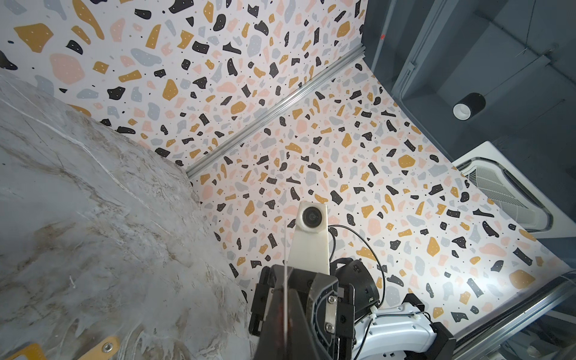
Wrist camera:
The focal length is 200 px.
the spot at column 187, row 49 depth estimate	53 cm
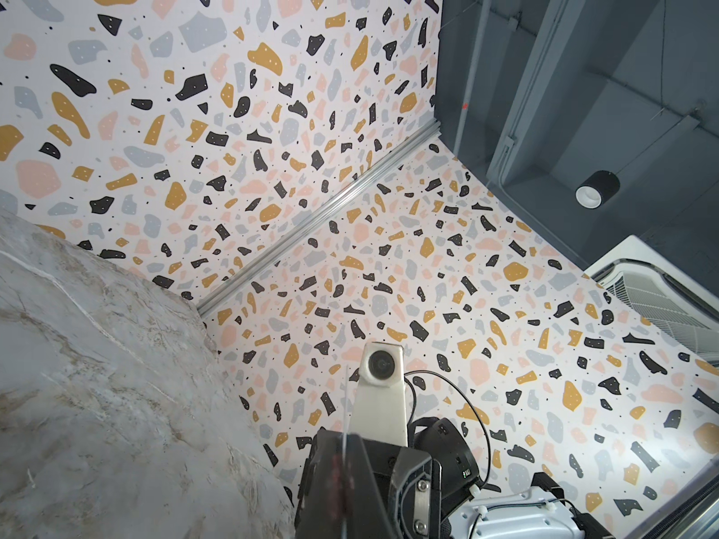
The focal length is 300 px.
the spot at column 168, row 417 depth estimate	47 cm
